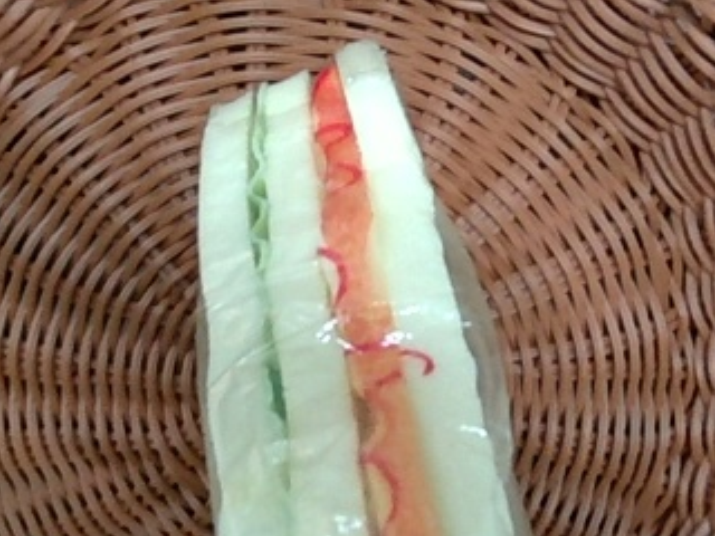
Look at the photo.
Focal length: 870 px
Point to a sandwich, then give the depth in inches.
<363, 427>, 5.7 in
